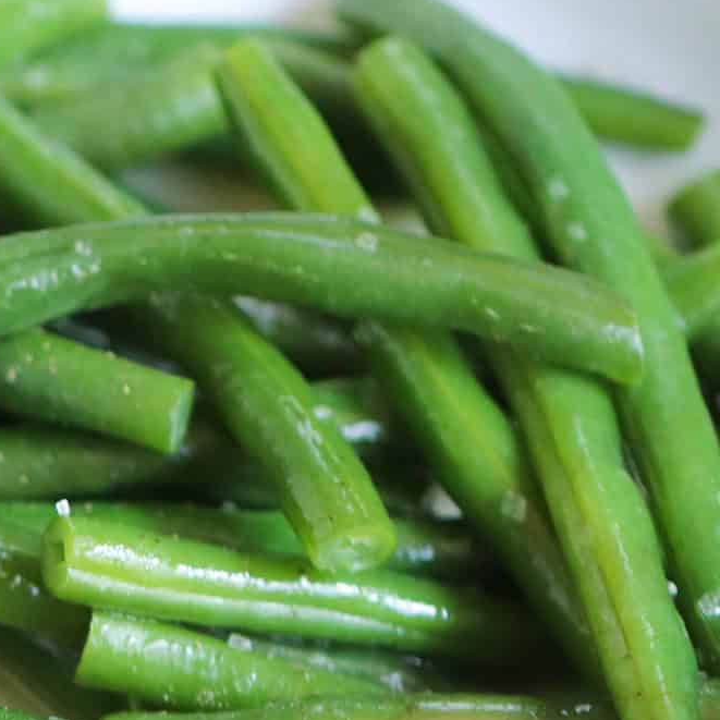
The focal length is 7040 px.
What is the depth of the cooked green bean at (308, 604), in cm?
70.2
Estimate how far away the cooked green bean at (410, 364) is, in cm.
71.8
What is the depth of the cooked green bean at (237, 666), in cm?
69.7
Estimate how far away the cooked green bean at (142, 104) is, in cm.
75.6
